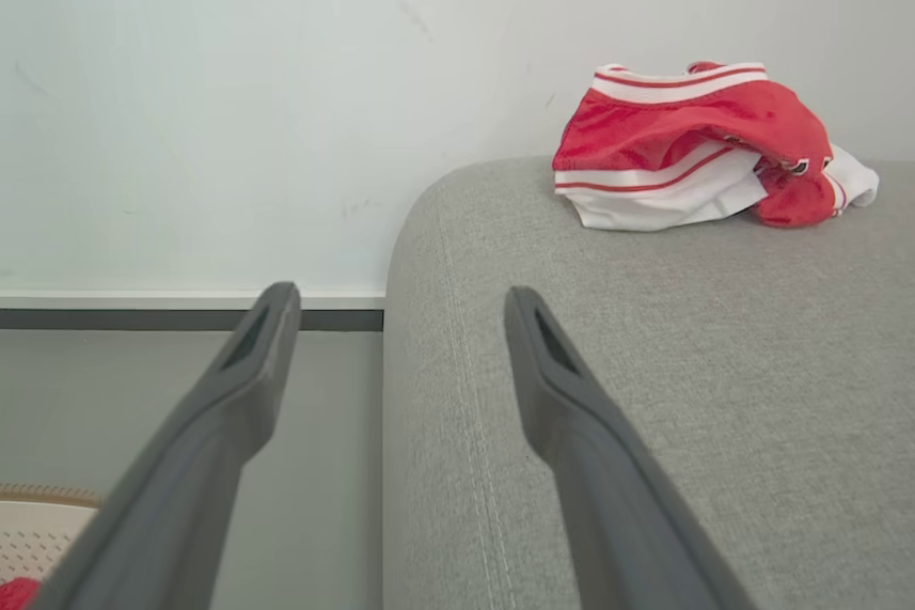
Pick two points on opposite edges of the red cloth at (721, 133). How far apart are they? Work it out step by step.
Physical span ≈ 15.4 cm
Endpoints: (582, 99), (829, 160)
Span in the image = √((829 - 582)² + (160 - 99)²) = 254 px
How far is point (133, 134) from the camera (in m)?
0.606
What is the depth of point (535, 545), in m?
0.201
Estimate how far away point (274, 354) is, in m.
0.089
